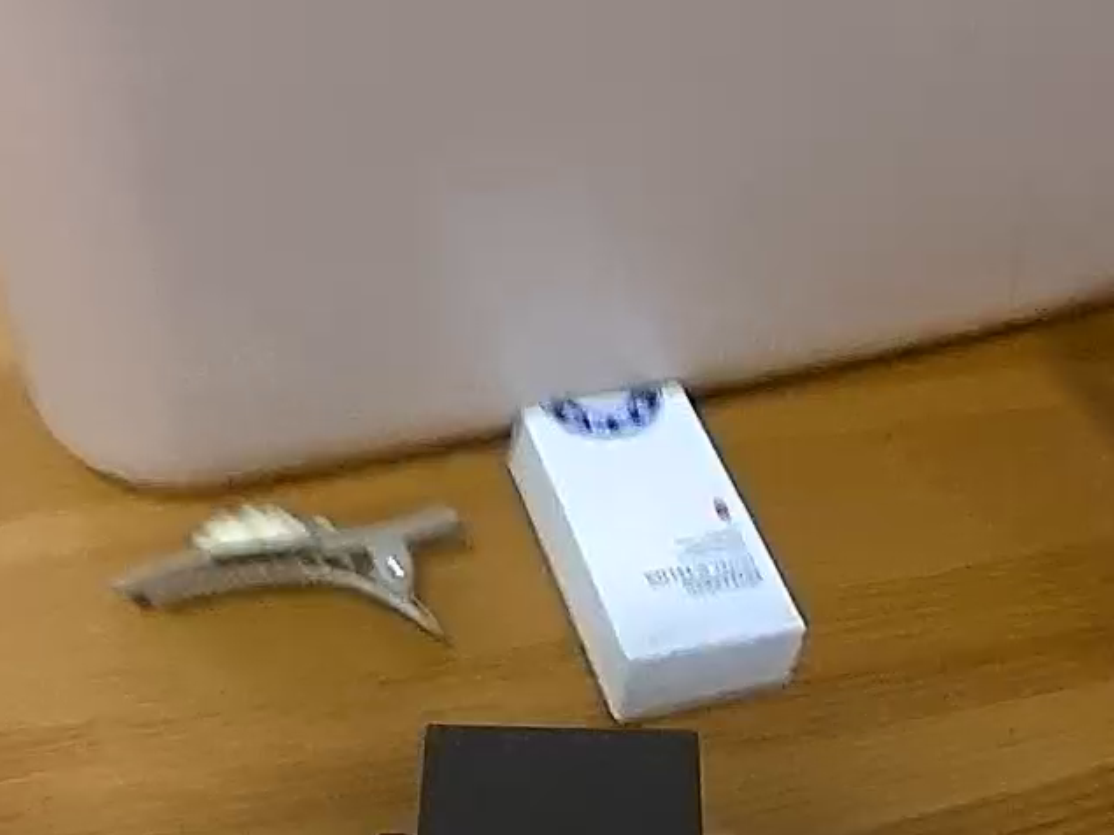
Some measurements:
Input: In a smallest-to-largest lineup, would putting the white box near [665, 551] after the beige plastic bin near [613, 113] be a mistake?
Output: yes
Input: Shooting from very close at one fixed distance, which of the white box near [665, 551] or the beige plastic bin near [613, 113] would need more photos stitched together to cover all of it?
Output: the beige plastic bin
